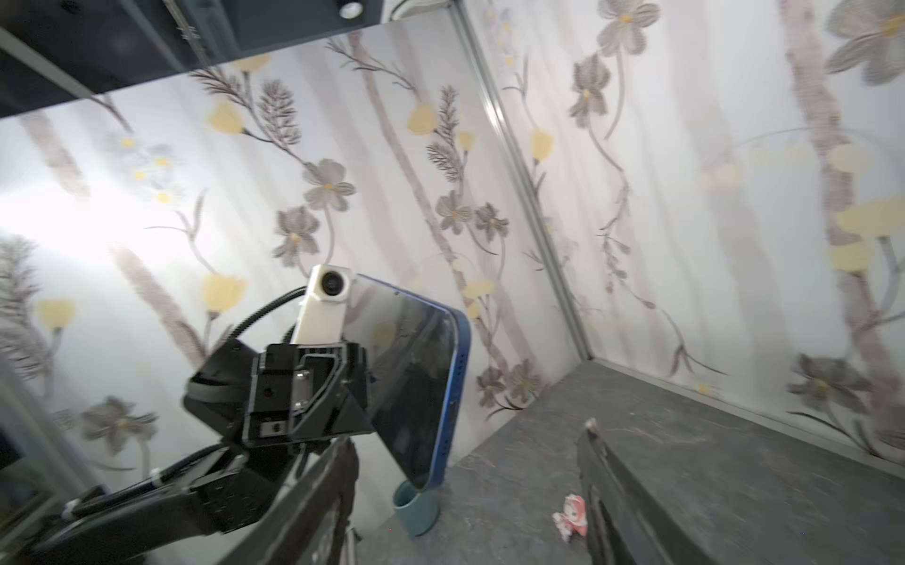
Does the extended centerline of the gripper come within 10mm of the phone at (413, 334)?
no
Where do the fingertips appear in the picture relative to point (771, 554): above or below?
above
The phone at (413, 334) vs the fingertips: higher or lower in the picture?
higher
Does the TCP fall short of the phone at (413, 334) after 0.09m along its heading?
no
